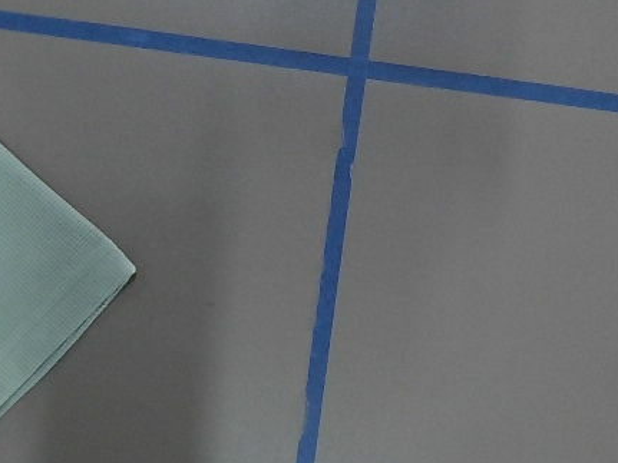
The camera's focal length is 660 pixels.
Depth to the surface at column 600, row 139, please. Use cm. It's 36.6 cm away.
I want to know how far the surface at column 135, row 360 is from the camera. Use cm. About 35.6 cm.
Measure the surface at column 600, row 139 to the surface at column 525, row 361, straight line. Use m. ~0.129 m
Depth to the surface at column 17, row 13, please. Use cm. I'd estimate 36.1 cm.
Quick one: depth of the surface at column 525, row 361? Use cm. 36.1 cm or so.
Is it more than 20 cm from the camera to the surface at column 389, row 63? yes
